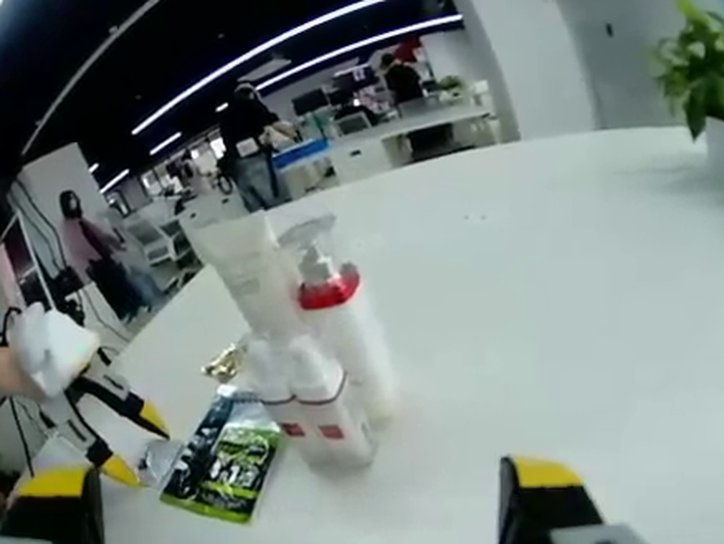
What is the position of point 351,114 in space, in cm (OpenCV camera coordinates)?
(-6.6, -195.1, 400.4)

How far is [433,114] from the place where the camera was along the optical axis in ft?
9.306

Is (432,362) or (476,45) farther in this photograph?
(476,45)

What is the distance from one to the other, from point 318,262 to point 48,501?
7.50 inches

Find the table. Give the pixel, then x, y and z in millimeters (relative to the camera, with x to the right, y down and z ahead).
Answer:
(567,298), at (217, 20, 317)

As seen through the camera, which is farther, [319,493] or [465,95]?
[465,95]

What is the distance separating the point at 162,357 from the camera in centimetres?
49.4

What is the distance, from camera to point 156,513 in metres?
0.217

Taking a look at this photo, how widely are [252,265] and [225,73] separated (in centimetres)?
513.8

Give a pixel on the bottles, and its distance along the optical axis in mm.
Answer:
[309,348], 195 mm

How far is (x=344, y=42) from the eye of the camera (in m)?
4.569

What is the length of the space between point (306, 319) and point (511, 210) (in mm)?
454

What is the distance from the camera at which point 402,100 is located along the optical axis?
3.773 meters

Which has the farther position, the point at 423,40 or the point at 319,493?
the point at 423,40

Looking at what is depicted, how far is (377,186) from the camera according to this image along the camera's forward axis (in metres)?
0.984

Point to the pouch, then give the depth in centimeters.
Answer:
(225, 463), 25.8 centimeters

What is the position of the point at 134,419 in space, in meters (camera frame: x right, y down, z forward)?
(-0.230, 0.149, 0.276)

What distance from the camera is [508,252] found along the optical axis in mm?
433

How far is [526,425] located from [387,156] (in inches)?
90.91

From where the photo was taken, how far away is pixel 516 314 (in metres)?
0.326
